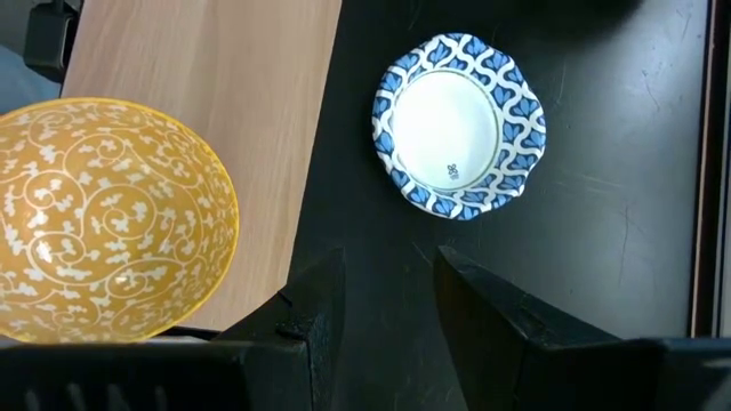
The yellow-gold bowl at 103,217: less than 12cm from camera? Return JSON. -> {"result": false}
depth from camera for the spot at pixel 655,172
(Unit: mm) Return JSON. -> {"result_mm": 473}
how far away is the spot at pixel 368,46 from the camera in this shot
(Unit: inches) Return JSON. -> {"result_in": 15.4}
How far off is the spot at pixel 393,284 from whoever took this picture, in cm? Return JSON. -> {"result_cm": 39.0}
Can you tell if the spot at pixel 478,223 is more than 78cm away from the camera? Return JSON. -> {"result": false}
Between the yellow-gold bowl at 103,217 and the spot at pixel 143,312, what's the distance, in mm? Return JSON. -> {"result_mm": 60}
